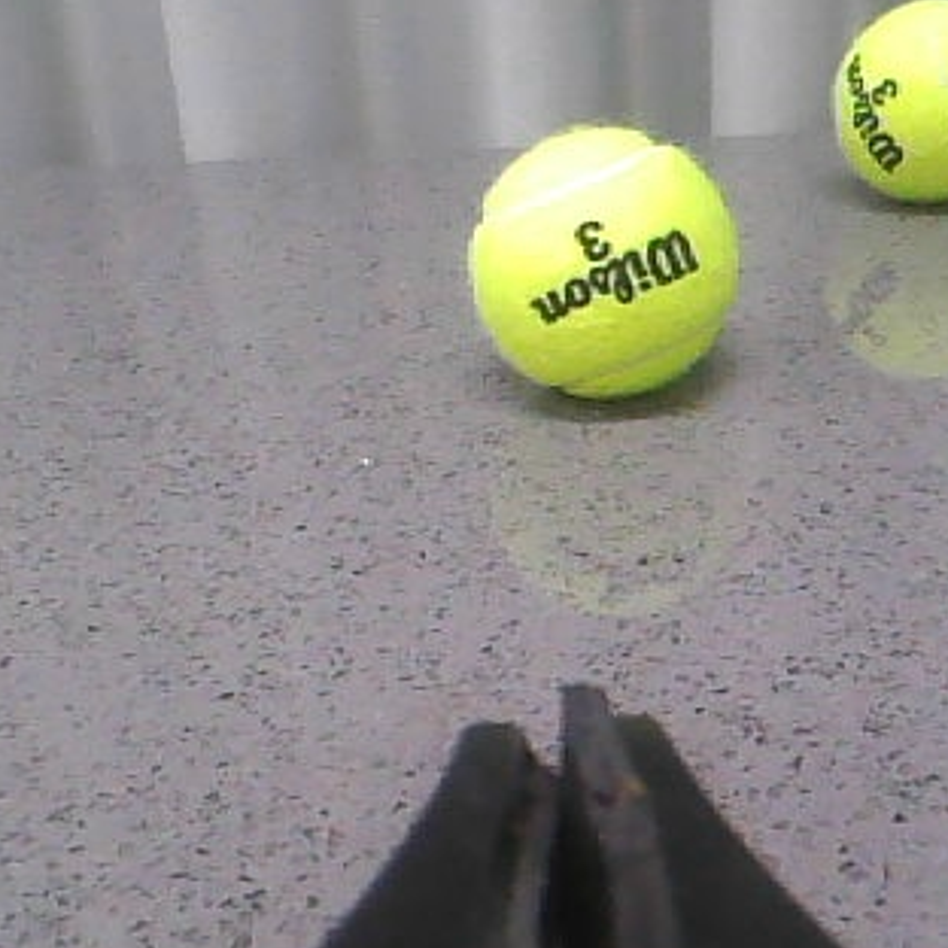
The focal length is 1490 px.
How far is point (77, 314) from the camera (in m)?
0.456
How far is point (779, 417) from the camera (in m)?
0.359
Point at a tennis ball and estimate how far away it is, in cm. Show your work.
Position in the image: (606, 241)
Edge pixels: (469, 261), (736, 261)
Size in pixels = 736 - 469 = 267 px
Physical size ≈ 6.2 cm
Depth = focal length * physical size / size in pixels = 1490 * 6.2 / 267 = 34.6 cm
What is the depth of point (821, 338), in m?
0.405
